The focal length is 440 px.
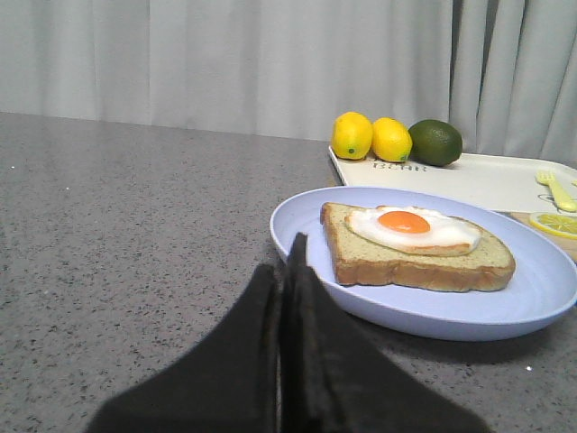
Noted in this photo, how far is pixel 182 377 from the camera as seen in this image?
0.066m

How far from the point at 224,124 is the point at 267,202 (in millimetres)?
339

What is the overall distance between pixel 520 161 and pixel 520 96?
5.13 inches

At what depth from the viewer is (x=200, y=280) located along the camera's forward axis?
313 mm

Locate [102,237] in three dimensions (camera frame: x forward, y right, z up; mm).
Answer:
(360, -151, -33)

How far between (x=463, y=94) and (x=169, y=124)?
0.507 metres

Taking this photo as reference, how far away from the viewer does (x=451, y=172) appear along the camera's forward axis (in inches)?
25.41

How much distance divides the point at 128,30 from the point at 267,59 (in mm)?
223

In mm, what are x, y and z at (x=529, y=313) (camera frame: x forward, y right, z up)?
(296, 160, -78)

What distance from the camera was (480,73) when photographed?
2.493 feet

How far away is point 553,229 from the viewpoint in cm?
41.2

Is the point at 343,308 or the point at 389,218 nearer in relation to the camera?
the point at 343,308

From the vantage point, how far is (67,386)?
0.212m

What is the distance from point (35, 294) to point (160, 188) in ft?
0.718

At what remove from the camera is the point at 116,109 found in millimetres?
755

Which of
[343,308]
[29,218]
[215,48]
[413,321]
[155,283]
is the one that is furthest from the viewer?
[215,48]

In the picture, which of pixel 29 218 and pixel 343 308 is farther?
pixel 29 218

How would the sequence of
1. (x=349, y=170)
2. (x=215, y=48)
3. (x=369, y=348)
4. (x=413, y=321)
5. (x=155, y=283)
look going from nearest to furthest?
(x=369, y=348), (x=413, y=321), (x=155, y=283), (x=349, y=170), (x=215, y=48)

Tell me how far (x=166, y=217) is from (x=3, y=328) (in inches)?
7.03

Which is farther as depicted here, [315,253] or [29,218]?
[29,218]

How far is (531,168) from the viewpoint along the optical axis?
2.319 ft

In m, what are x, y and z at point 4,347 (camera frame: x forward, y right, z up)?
(0.233, -0.149, -0.079)

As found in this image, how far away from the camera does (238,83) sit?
0.745m
